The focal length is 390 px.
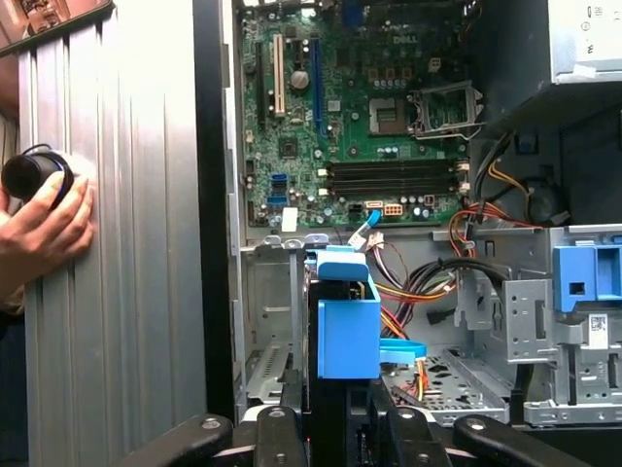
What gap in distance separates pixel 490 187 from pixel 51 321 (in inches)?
20.74

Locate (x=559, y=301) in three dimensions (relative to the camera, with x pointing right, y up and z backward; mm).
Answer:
(174, -44, -266)

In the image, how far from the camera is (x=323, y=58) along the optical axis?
42.2cm

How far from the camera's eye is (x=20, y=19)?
0.447 metres

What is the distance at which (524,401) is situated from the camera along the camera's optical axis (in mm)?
274

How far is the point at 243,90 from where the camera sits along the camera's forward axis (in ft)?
1.389

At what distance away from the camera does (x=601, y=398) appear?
27.4 cm

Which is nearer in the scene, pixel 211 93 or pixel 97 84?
pixel 211 93

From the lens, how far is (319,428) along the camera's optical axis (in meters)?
0.125

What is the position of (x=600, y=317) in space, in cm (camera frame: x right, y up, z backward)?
(20.7, -5.7, -27.2)

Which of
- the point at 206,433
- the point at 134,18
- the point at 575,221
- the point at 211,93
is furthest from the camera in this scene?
the point at 134,18

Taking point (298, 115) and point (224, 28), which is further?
point (298, 115)

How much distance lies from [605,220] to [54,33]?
24.54 inches

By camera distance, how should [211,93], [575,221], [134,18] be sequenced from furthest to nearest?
[134,18]
[575,221]
[211,93]

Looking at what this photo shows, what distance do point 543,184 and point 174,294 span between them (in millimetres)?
436

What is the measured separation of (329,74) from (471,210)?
211 mm

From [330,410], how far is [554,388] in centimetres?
23.4

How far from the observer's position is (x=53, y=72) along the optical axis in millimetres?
448

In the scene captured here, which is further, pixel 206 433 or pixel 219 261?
pixel 219 261

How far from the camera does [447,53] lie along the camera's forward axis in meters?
0.412

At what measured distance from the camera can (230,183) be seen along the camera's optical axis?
0.273 m

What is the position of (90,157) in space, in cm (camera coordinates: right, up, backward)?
(-25.9, 9.6, -44.7)

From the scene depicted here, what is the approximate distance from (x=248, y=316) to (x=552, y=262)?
11.72 inches
